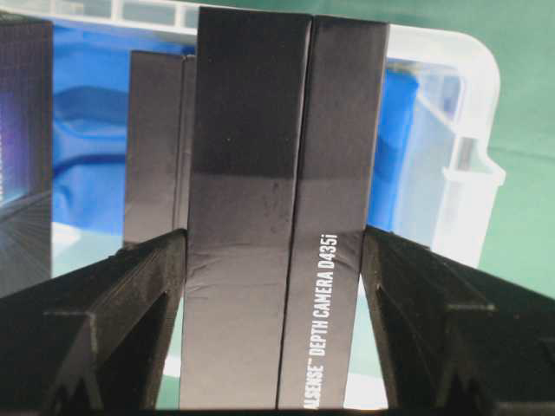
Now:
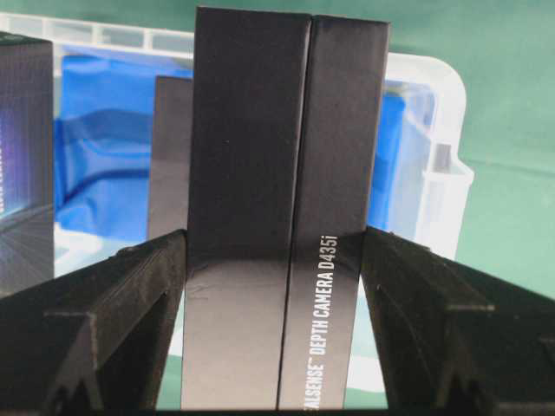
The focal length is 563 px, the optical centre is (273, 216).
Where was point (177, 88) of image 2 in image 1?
[154, 65]
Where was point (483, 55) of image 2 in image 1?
[505, 29]
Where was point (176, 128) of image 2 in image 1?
[154, 113]
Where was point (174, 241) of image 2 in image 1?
on the gripper
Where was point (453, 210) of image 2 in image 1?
[478, 214]
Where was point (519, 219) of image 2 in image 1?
[540, 214]
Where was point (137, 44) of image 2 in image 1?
[106, 13]
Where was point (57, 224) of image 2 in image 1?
hidden
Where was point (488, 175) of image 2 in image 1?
[507, 165]
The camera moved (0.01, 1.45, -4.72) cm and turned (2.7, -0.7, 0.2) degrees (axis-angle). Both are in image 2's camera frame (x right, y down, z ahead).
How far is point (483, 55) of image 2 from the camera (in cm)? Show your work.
Same point in image 1: (505, 29)
Lens distortion: small
Without the rotation = (505, 29) rotated by (-2.7, 0.7, -0.2) degrees = (509, 56)
Disparity in x = 509 - 483 = 26 px
Pixels from centre = 509 - 273 = 236 px
Depth = (focal length × move right - pixels from centre × move ahead) / disparity = (563 × 0.01 - 236 × (-4.72)) / 26 = (5.63 - (-1113.92)) / 26 = 1119.55 / 26 = 43.1 cm
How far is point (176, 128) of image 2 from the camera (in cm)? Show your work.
Same point in image 1: (154, 113)
Lens distortion: small
Without the rotation = (154, 113) rotated by (-2.7, 0.7, -0.2) degrees = (162, 141)
Disparity in x = 162 - 176 = -14 px
Pixels from centre = 162 - 273 = -111 px
Depth = (focal length × move right - pixels from centre × move ahead) / disparity = (563 × 0.01 - (-111) × (-4.72)) / (-14) = (5.63 - 523.92) / (-14) = -518.29 / (-14) = 37.0 cm
